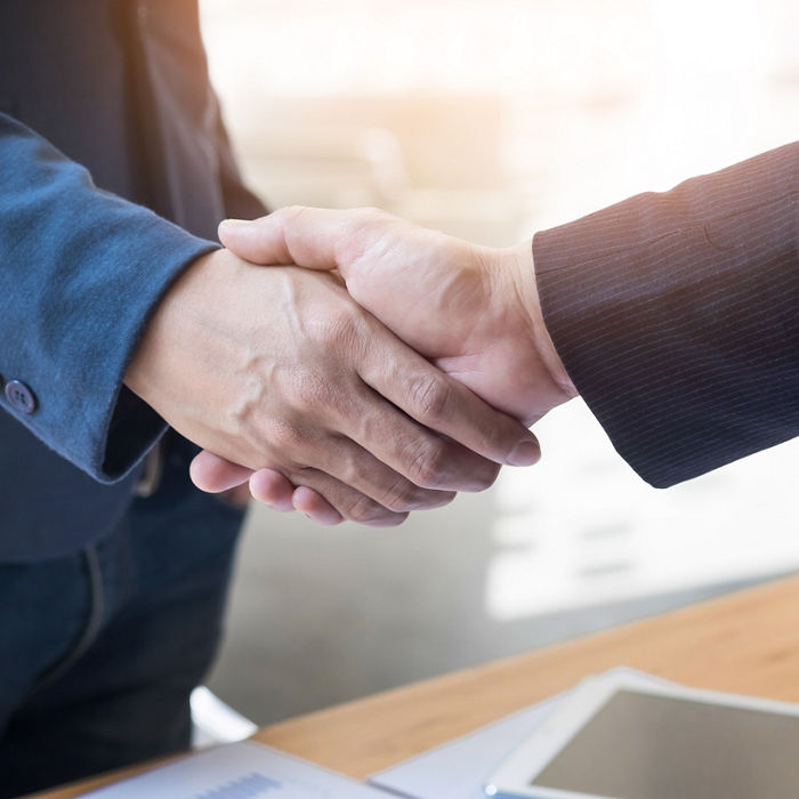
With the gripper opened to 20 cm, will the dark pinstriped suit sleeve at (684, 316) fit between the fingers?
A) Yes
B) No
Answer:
A) Yes
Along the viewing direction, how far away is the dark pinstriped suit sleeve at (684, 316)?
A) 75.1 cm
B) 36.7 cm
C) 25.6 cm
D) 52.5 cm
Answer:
A) 75.1 cm
